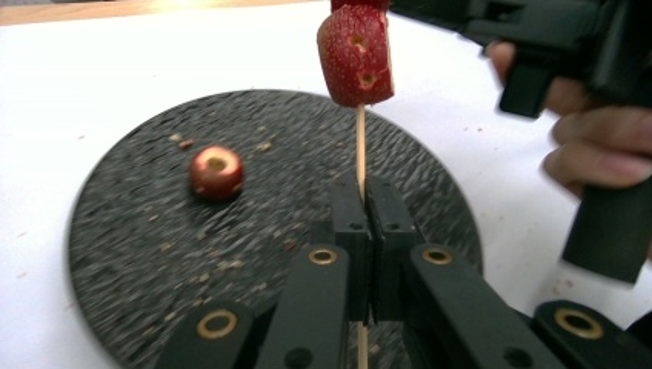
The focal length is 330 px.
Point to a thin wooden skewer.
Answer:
(359,151)

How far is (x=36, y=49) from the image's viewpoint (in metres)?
0.269

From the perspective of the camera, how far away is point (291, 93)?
25.2 centimetres

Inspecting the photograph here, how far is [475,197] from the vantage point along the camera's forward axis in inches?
9.58

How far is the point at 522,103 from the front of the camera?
0.144 meters

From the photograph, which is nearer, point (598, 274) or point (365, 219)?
point (365, 219)

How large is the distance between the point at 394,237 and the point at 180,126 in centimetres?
17.8

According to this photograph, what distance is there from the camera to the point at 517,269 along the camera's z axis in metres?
0.204

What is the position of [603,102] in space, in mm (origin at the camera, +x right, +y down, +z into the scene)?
(104, -31, 124)

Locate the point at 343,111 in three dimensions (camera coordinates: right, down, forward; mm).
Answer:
(13, -55, 251)

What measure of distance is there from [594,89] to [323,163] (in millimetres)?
147

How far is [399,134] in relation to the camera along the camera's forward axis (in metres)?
0.242

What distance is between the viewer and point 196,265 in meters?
0.156

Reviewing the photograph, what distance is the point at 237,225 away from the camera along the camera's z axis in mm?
179

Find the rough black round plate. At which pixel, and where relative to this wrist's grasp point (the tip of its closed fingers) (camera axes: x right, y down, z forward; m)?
(139, 306), offset (-0.085, 0.041, 0.019)

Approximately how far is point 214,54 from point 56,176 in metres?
0.178

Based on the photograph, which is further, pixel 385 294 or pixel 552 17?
pixel 552 17

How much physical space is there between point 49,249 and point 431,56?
1.327 ft

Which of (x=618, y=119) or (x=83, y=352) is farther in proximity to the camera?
(x=83, y=352)
